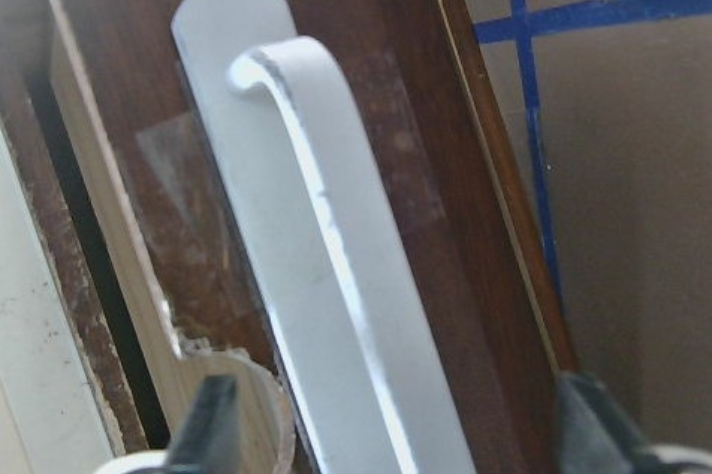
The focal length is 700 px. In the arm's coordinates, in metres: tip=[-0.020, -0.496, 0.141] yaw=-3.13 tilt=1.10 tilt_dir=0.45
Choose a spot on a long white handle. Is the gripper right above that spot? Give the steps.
Long white handle: pixel (349, 358)
Going straight down, the gripper lands at: (396, 389)
Error right in the image ≈ -0.009 m
Error up in the image ≈ 0.005 m
Image right, in the arm's axes = (cos(yaw), sin(yaw)) = (cos(-3.13), sin(-3.13)) = (-1.000, -0.012)
Image up, in the arm's axes = (-sin(yaw), cos(yaw)) = (0.012, -1.000)
Move = error right × image right + error up × image up = -0.009 × (-1.000, -0.012) + 0.005 × (0.012, -1.000) = (0.009, -0.005) m
Target = tip + move = (-0.020, -0.496) + (0.009, -0.005) = (-0.011, -0.501) m
Distance to move = √(0.009² + (-0.005)²) = 0.010 m
Lined up (within 0.02 m)? 0.010 < 0.02, so yes
